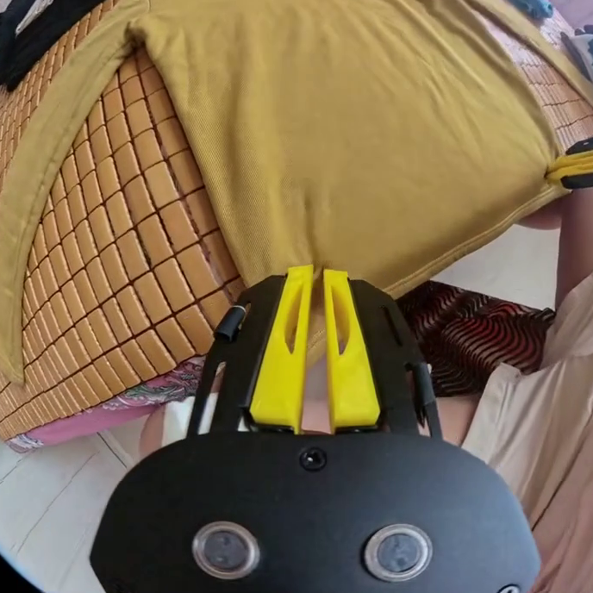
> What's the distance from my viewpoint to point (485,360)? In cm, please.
28.5 centimetres
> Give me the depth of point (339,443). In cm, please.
5.3 centimetres
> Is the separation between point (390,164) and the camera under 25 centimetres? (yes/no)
yes
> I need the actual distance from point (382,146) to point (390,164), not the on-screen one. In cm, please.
1.7 centimetres
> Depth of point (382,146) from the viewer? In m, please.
0.173 metres
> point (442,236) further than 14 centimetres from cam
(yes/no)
yes
